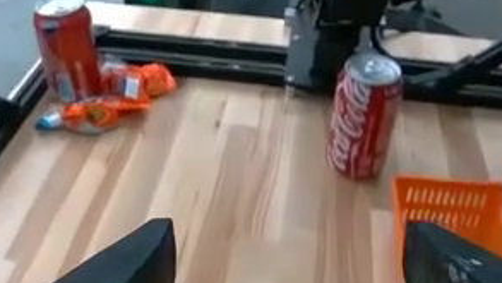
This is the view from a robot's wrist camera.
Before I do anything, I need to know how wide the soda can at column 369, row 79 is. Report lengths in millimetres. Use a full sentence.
Edge to edge, the soda can at column 369, row 79 spans 63 mm.
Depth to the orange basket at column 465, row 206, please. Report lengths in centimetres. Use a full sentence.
The orange basket at column 465, row 206 is at a depth of 53.8 cm.
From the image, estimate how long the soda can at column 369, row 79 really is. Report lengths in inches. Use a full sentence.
Judging from the image, the soda can at column 369, row 79 is about 5.2 in long.
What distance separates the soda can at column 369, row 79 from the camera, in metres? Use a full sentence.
From where the picture was taken, the soda can at column 369, row 79 is about 0.533 m away.
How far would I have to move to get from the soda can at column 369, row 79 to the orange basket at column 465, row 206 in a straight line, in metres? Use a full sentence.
In the real scene, the soda can at column 369, row 79 and the orange basket at column 465, row 206 are separated by 0.154 m, point to point.
